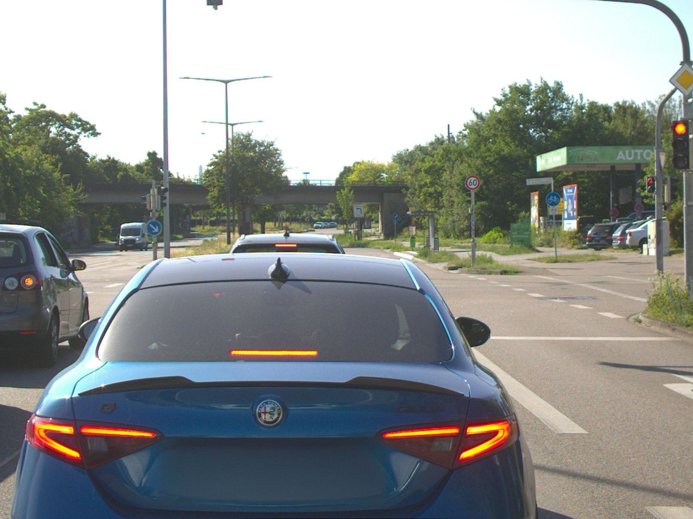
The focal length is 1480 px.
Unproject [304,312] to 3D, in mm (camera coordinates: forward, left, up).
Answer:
(4995, 141, -178)

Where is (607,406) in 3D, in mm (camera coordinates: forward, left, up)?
(13226, -2320, -1304)

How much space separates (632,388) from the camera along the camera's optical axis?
48.7ft

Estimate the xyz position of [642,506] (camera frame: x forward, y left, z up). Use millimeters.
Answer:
(8349, -1660, -1380)

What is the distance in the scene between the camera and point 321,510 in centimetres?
459

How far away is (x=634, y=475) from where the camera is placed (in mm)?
9423

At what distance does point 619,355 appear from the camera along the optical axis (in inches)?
736

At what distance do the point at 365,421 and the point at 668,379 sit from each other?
38.5 ft

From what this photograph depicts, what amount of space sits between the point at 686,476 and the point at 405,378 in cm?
502

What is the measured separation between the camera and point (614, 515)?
805 centimetres

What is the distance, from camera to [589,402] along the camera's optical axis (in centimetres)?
1337

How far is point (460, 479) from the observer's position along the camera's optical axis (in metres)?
4.64

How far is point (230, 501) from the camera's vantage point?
15.1 ft

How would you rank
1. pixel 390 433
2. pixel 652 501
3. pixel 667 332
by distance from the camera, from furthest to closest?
1. pixel 667 332
2. pixel 652 501
3. pixel 390 433

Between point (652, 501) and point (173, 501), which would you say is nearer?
point (173, 501)

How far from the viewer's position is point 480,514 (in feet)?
15.1

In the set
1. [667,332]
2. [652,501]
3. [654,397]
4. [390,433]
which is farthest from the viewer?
[667,332]

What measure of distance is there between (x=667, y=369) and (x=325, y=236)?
13.7 feet

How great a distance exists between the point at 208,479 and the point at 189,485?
24 cm

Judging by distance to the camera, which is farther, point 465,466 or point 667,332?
point 667,332

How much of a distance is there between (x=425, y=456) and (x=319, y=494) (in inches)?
13.9

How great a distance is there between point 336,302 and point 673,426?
24.3 ft

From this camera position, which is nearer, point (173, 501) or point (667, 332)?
point (173, 501)
